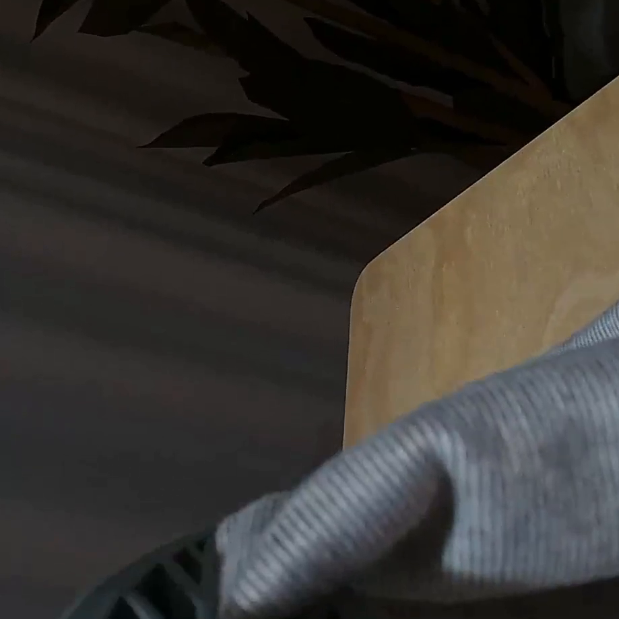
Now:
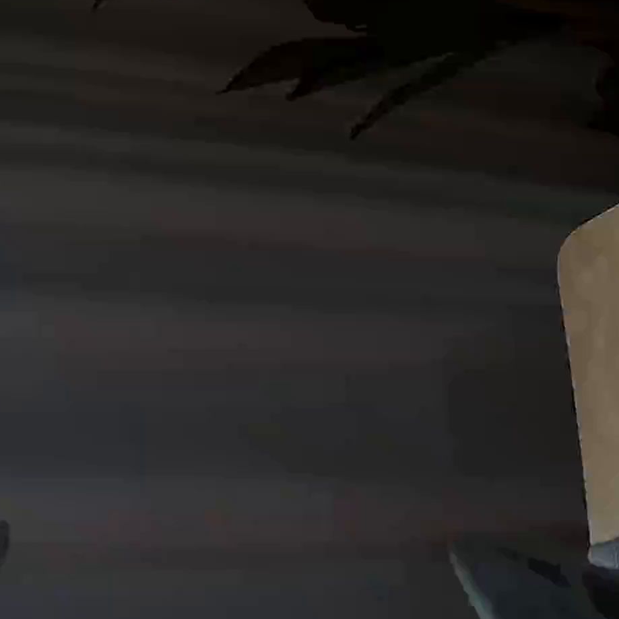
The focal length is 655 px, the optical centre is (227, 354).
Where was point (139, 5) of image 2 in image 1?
[88, 55]
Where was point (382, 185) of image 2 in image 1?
[285, 264]
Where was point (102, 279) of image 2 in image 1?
out of view
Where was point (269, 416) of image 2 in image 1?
[127, 461]
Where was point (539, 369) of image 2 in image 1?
hidden
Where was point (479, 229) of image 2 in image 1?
hidden
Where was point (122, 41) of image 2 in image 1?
[64, 84]
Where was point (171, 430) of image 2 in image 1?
[23, 455]
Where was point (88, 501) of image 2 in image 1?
out of view
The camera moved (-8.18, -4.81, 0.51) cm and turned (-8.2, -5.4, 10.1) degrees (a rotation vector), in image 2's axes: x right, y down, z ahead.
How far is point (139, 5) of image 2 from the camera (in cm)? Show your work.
In image 1: (88, 55)
Lens distortion: too large to triangulate
Estimated depth ~ 88.8 cm
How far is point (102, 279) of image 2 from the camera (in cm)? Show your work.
In image 1: out of view, so can't triangulate
Estimated depth ~ 78.2 cm
